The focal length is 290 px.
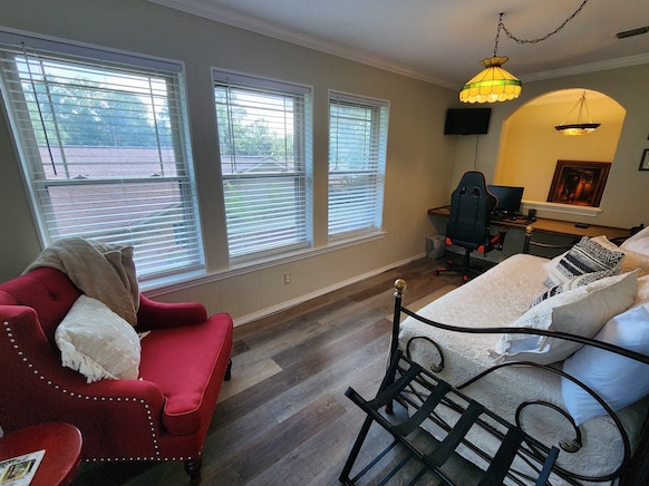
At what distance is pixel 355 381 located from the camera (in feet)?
6.62

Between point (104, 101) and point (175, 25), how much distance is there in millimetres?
714

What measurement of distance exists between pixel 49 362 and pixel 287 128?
2.31m

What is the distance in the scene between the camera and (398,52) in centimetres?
295

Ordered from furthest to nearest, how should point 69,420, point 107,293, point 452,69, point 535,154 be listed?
1. point 535,154
2. point 452,69
3. point 107,293
4. point 69,420

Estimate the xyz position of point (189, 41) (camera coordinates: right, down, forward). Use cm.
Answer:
(-95, -140, 205)

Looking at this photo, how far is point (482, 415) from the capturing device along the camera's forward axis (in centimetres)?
132

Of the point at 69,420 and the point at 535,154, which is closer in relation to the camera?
the point at 69,420

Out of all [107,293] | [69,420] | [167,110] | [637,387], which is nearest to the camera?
[637,387]

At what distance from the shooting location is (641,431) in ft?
3.25

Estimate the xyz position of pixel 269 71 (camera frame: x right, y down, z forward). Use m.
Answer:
(-0.46, -1.42, 2.44)

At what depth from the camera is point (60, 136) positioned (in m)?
1.75

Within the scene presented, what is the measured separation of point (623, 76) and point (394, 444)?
424cm

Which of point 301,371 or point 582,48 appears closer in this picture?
point 301,371

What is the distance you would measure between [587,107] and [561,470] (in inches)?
229

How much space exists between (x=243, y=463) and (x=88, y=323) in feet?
3.36

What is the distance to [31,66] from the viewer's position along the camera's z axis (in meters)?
1.62

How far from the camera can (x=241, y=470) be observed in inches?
56.3

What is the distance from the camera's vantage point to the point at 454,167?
4619 millimetres

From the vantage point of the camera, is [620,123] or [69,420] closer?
[69,420]

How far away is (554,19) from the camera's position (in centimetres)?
220

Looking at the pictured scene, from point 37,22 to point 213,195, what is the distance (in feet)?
4.20

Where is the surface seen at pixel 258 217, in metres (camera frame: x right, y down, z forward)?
(-0.62, -0.23, 2.69)
